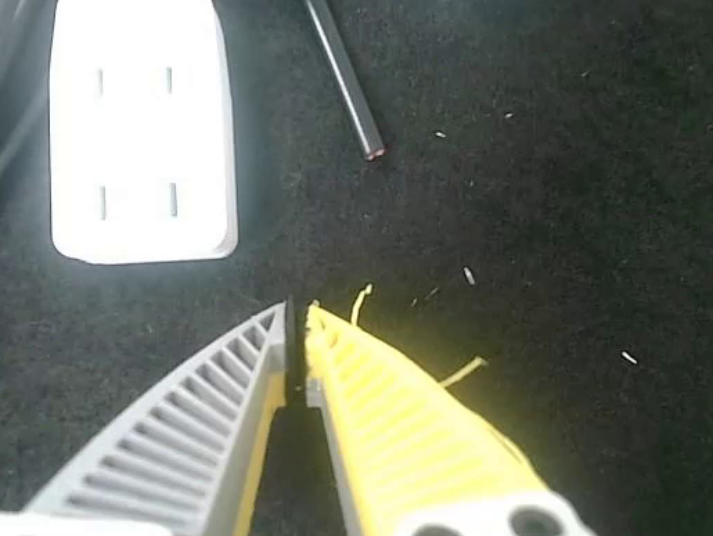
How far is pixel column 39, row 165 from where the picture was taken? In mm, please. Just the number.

132

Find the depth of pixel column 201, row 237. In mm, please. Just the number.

116

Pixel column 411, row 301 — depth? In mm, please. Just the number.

135

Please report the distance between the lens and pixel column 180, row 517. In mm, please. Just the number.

80

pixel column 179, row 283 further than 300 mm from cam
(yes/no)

No.

